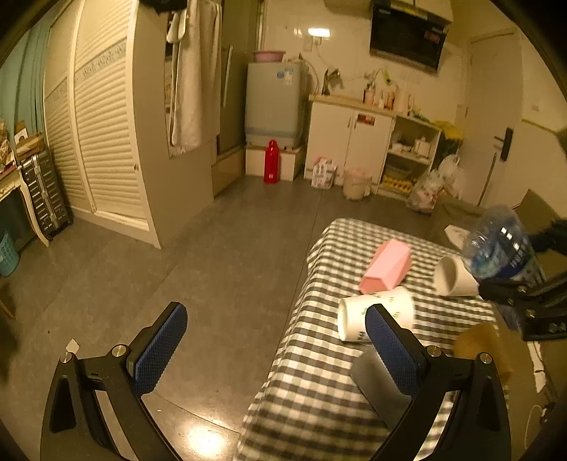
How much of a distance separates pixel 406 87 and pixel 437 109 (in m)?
0.387

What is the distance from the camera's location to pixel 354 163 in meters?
1.742

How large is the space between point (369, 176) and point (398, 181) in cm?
41.3

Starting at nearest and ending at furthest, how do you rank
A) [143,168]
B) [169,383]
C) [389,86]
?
1. [169,383]
2. [143,168]
3. [389,86]

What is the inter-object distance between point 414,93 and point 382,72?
0.371 meters

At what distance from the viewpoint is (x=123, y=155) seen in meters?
0.833

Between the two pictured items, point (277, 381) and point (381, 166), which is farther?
point (381, 166)

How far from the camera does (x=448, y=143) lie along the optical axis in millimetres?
1383

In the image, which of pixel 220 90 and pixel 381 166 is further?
pixel 381 166

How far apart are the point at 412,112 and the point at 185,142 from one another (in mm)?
1963

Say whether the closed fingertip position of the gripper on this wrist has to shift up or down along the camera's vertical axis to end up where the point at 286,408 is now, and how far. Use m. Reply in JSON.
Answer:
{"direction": "down", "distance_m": 0.133}

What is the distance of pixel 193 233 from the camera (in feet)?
4.010

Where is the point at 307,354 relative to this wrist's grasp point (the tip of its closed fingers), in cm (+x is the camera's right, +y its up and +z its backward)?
(3.8, -9.4, -9.6)

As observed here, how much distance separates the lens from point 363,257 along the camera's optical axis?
37.0cm

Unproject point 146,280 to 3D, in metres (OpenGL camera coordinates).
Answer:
(-0.620, -0.182, -0.912)

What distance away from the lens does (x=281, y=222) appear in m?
1.379

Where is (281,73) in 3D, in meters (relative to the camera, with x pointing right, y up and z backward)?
(0.047, 1.343, -1.355)

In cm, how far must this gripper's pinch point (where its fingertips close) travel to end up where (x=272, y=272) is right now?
90.5

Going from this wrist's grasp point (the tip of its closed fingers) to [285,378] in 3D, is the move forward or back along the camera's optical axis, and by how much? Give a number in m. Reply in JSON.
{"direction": "forward", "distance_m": 0.072}

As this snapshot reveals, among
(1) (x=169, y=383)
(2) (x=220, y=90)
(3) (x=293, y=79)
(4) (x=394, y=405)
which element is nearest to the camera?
(4) (x=394, y=405)

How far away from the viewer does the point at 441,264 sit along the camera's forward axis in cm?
31.3

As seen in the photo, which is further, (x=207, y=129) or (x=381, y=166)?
(x=381, y=166)

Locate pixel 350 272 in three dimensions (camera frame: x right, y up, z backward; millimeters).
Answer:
(122, -48, -338)

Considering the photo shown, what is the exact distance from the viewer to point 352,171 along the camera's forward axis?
5.505 ft

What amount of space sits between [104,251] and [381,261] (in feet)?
4.622

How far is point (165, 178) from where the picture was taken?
3.265ft

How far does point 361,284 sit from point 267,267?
30.85 inches
